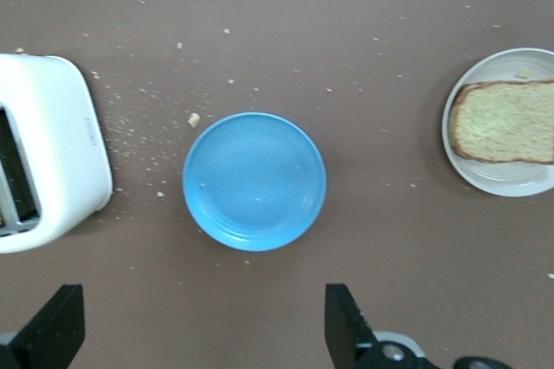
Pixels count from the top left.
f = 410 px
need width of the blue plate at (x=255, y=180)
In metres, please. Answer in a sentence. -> Width-wise, the blue plate at (x=255, y=180) comes in at 0.197 metres.
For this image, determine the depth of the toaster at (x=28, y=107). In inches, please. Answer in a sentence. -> Along the camera's viewing axis, the toaster at (x=28, y=107) is 17.2 inches out.
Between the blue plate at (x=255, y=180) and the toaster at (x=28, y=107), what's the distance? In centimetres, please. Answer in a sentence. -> The distance separating the blue plate at (x=255, y=180) and the toaster at (x=28, y=107) is roughly 30.8 centimetres.
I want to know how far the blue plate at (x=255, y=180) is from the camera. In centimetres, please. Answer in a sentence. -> The blue plate at (x=255, y=180) lies at roughly 58.8 centimetres from the camera.
